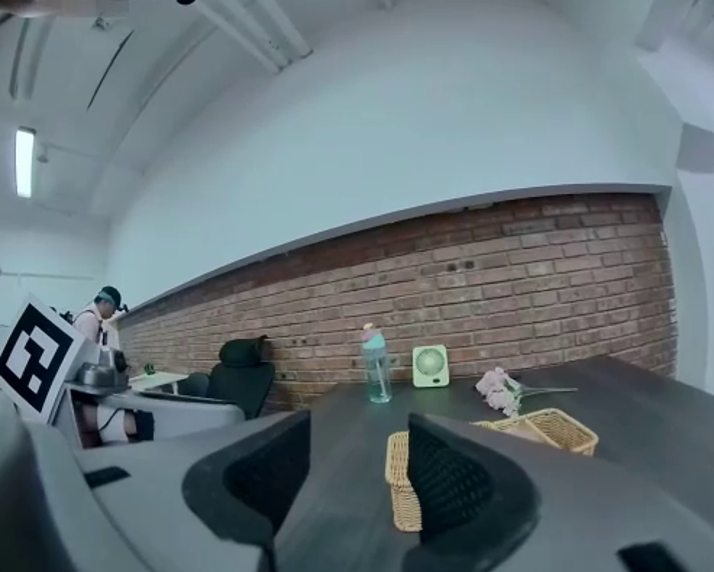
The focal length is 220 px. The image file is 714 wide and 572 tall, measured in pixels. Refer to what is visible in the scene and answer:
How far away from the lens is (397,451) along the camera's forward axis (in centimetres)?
27.4

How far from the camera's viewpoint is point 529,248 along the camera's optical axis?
73.8 centimetres

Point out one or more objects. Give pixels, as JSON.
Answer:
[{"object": "box", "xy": [562, 432]}]

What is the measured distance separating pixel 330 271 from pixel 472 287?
631 mm

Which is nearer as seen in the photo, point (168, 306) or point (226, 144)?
point (226, 144)

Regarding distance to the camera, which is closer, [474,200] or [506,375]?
[506,375]

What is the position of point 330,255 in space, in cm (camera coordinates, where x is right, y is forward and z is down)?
(-12.5, 104.4, -14.7)

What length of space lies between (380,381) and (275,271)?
2.653ft

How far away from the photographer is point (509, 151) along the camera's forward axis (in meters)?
0.67

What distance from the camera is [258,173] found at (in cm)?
108.6

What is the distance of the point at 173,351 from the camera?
1569 mm

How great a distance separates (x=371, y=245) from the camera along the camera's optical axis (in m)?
0.97

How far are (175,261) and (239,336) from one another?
0.80 m

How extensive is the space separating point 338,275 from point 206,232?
926 millimetres

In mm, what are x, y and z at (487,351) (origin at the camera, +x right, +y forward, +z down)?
(520, 763, 251)

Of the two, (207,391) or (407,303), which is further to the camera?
(207,391)

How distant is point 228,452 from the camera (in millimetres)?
45

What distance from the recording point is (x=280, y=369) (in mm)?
1105
